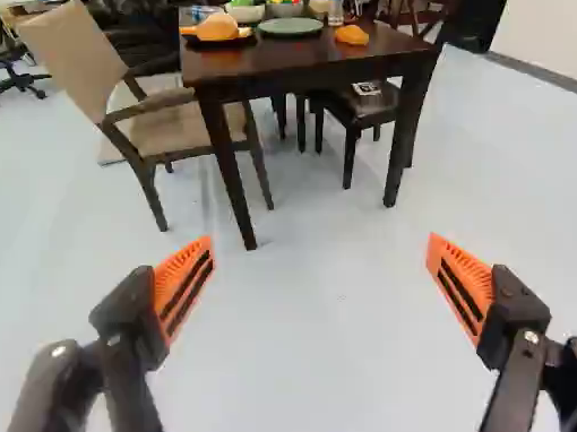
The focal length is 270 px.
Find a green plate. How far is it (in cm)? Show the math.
Position in the image: (283, 25)
Edges: (258, 29), (322, 25)
Size in the image = sqrt((322 - 258)**2 + (29 - 25)**2) = 64 px
Real size ~ 24.7 cm
Depth = focal length * real size / size in the image = 270 * 24.7 / 64 = 104.2 cm
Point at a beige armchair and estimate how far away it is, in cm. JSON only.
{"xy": [168, 131], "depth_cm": 102.7}
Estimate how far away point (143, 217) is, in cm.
121.6
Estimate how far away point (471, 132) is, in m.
1.856
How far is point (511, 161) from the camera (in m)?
1.612
